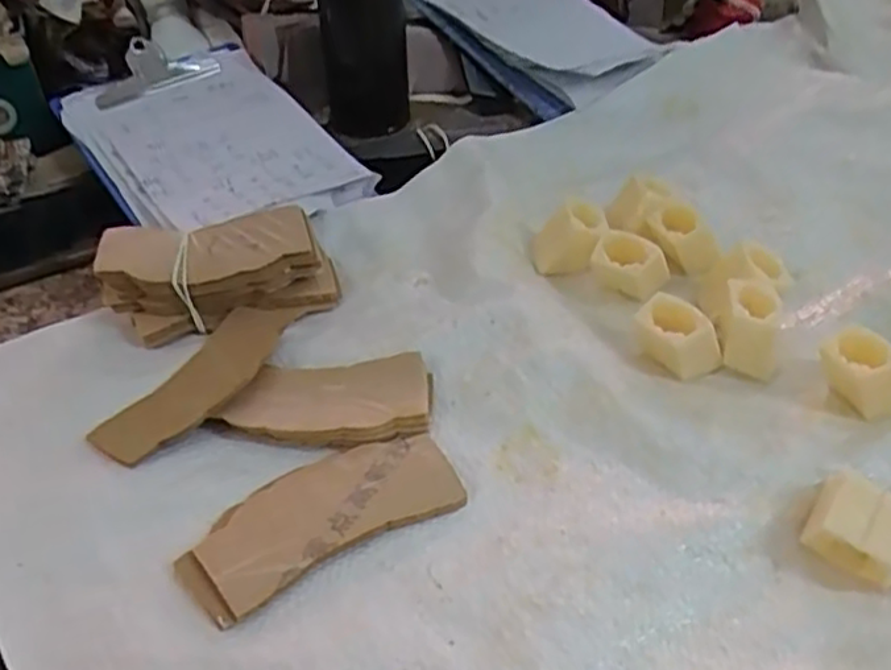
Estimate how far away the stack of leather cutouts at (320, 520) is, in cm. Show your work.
Edge pixels: (184, 588), (444, 455)
Real size: about 12.7 cm
Apparent size = sqrt((444 - 184)^2 + (588 - 455)^2) = 292 px
Focal length: about 800 px
Depth = focal length * real size / apparent size = 800 * 12.7 / 292 = 34.8 cm
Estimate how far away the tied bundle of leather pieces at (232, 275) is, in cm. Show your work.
Edge pixels: (102, 296), (321, 247)
Real size: about 12.7 cm
Apparent size = sqrt((321 - 102)^2 + (296 - 247)^2) = 224 px
Depth = focal length * real size / apparent size = 800 * 12.7 / 224 = 45.4 cm
